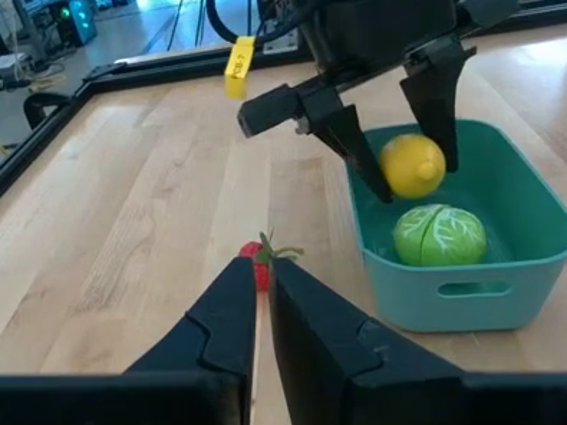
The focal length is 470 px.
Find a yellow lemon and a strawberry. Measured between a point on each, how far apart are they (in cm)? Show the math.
Yellow lemon: at (411, 154), depth ≈ 28.9 cm
Strawberry: at (261, 249), depth ≈ 30.5 cm
Offset across the image ≈ 11.0 cm
Depth offset = 30.5 - 28.9 = 1.6 cm
Distance = √(offset across the image² + depth offset²) = √(11.0² + 1.6²) = 11.1 cm
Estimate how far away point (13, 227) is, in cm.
44.6
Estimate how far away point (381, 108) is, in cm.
49.5
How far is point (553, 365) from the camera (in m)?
0.228
